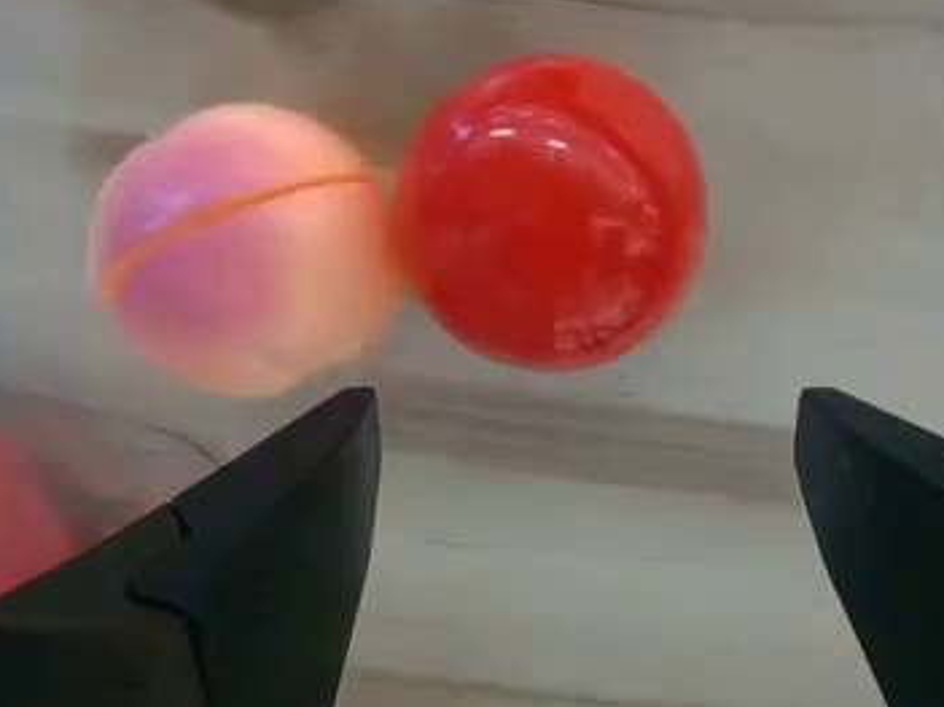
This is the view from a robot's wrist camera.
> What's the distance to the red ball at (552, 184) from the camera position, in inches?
approximately 5.4 in
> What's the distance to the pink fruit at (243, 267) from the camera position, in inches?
approximately 5.6 in
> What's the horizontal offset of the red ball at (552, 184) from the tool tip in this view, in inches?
left by 0.3 in
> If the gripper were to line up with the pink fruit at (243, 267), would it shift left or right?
left
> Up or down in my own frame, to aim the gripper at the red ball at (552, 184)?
up
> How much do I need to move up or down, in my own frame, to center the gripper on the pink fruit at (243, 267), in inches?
up by 0.3 in
